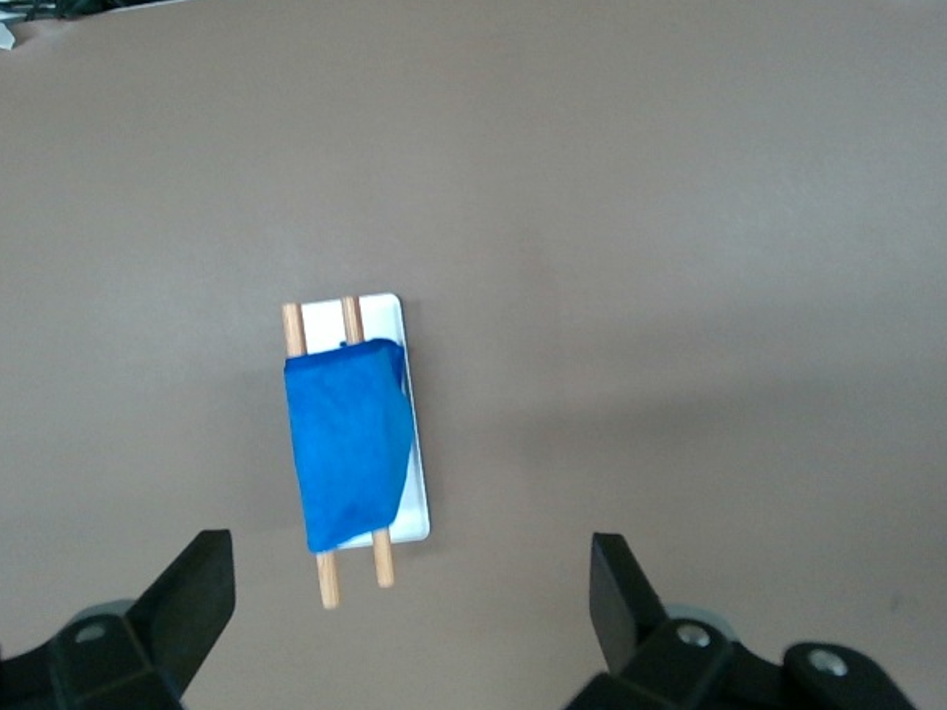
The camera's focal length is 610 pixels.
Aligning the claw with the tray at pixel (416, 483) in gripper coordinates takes 2 centimeters left and 11 centimeters down.
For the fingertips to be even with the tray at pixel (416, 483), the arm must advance 42 centimeters.
